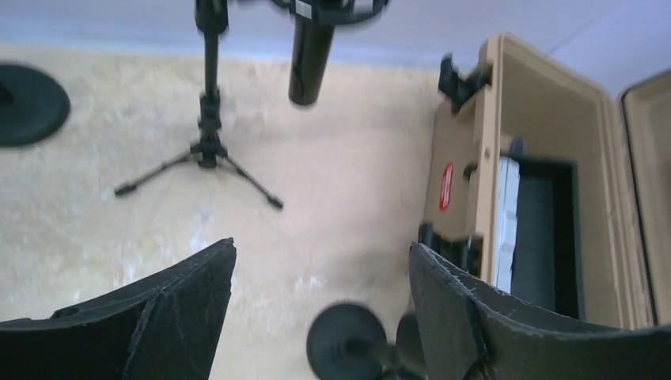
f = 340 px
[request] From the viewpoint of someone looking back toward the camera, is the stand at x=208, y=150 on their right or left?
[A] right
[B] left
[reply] A
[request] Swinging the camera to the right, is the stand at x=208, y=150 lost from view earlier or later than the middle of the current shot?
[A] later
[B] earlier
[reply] B
